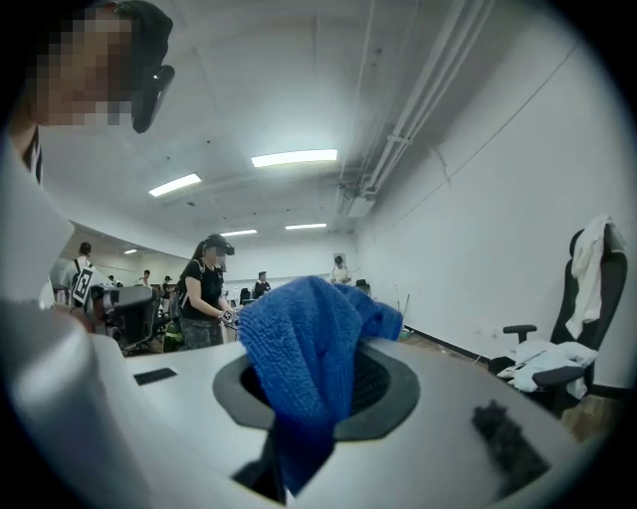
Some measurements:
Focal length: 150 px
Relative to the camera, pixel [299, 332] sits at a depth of 0.07 meters.
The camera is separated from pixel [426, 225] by 1.92 meters.
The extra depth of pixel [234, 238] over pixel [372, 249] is 1.06 meters.
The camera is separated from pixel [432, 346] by 1.63 meters.
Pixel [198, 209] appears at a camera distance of 3.45 meters.
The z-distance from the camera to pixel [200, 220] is 3.94 meters.
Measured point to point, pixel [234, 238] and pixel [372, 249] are 4.77 meters apart.
